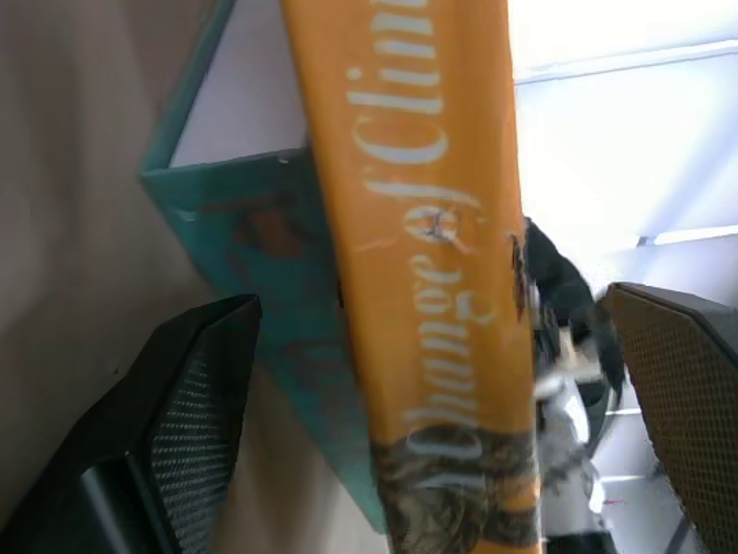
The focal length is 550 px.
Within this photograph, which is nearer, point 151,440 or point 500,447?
point 151,440

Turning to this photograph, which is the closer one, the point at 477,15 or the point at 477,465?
the point at 477,15

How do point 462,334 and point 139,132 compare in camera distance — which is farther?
point 139,132

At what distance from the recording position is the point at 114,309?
0.293 ft

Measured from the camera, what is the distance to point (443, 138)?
0.07 m

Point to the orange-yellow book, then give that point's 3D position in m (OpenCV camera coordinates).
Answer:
(417,250), at (0.006, -0.004, 0.073)

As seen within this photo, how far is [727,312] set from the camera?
0.251ft

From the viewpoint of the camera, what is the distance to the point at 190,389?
0.241 ft

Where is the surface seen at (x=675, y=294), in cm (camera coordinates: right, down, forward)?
(4.9, 0.3, 8.6)

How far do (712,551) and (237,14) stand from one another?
15.8cm

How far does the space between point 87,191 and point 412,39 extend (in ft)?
0.18

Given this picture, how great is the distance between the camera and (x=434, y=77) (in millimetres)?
66

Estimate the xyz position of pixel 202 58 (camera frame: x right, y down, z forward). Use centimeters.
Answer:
(-3.9, -5.2, 12.7)

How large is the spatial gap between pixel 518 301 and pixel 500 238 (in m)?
0.01

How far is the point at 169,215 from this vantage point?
4.18 inches

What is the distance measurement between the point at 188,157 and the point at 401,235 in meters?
0.06

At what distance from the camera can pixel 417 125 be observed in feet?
0.22

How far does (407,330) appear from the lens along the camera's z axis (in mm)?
77
